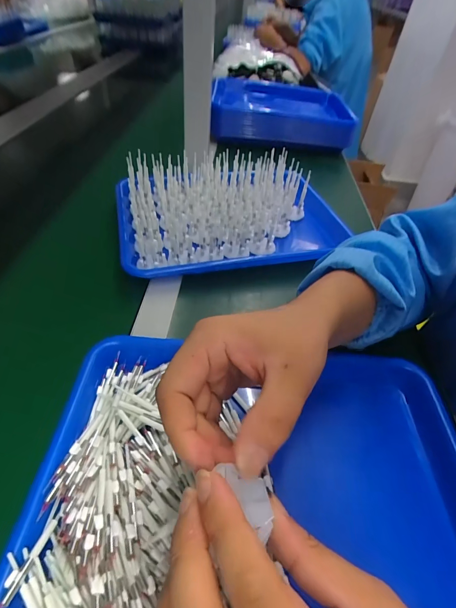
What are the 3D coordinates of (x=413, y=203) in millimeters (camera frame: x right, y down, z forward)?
(1198, -650, 2062)

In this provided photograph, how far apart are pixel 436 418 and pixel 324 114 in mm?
914

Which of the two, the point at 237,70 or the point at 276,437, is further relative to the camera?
the point at 237,70

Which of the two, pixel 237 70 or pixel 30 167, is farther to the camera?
pixel 30 167

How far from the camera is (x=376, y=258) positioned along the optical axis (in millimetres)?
287

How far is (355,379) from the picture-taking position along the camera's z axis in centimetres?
32.5

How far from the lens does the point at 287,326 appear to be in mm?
205

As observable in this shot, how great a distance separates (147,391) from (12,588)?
142 mm

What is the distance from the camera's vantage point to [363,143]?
2444 mm

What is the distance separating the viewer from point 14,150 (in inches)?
54.05

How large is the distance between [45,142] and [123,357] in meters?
1.466

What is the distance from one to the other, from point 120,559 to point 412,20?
2947 mm

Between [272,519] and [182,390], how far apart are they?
2.99 inches

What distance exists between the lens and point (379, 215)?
1273 millimetres

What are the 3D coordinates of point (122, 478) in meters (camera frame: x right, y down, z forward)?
(-0.075, 0.124, 0.228)

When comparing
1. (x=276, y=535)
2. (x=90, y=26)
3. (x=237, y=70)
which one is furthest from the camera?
(x=90, y=26)

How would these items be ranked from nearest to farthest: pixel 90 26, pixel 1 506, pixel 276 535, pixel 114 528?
pixel 276 535 → pixel 114 528 → pixel 1 506 → pixel 90 26

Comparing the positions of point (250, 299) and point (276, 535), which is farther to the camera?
point (250, 299)

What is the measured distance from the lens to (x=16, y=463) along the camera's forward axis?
0.675m

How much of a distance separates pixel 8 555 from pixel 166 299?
27.0cm

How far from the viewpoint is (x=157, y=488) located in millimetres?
231

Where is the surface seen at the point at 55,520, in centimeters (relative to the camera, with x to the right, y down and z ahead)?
(-11.7, 14.6, 21.6)

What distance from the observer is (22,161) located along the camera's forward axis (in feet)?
4.599
